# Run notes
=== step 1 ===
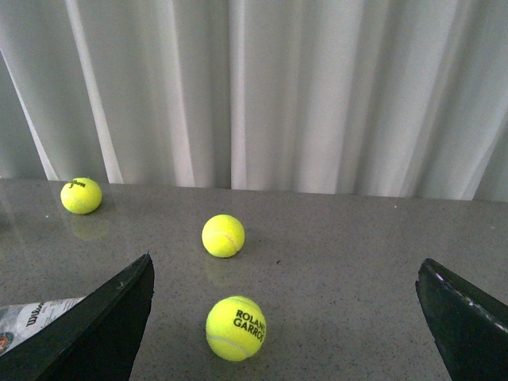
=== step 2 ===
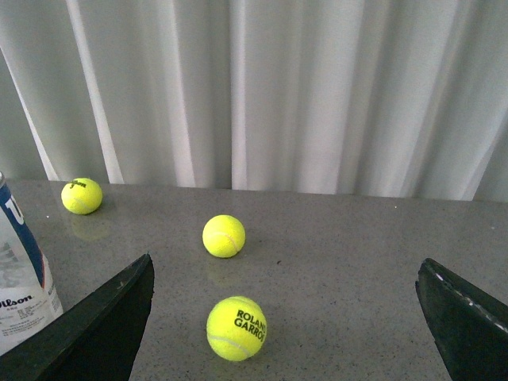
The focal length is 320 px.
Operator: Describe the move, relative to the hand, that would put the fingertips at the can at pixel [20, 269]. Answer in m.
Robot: Left by 0.223 metres, down by 0.134 metres, forward by 0.137 metres.
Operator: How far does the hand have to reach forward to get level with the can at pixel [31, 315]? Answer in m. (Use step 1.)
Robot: Around 0.146 metres.
